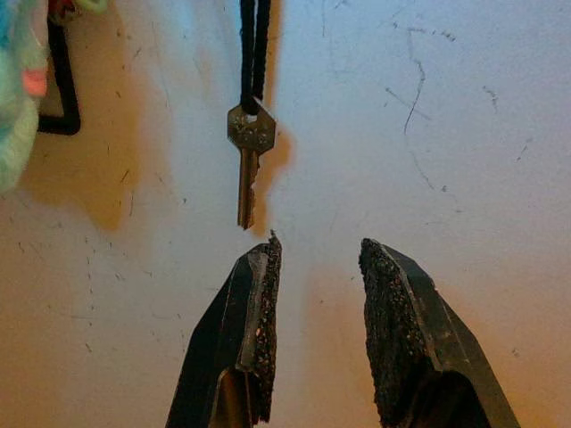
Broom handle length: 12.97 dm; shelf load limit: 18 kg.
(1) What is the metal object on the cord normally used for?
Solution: Opening a lock
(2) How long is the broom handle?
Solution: 12.97 dm
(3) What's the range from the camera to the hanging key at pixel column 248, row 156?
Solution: 146 mm
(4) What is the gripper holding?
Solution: Nothing
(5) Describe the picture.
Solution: An open black gripper points toward a metal key on a black cord against a scuffed pale surface, with a fluffy pastel item at the upper left.
